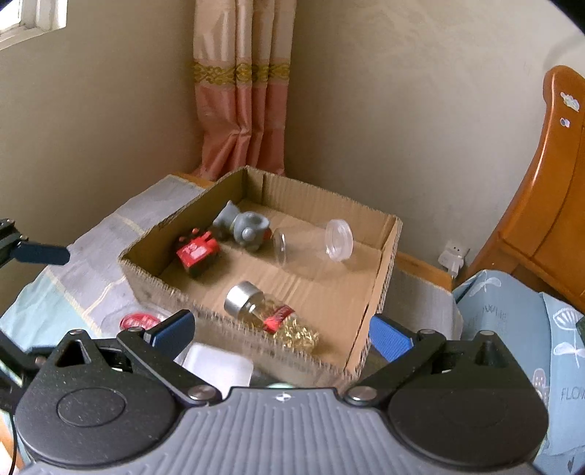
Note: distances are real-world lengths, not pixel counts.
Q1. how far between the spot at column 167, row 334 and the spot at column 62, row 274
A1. 12.9 inches

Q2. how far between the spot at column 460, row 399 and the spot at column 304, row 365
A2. 6.3 inches

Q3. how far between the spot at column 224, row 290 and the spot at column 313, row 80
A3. 30.1 inches

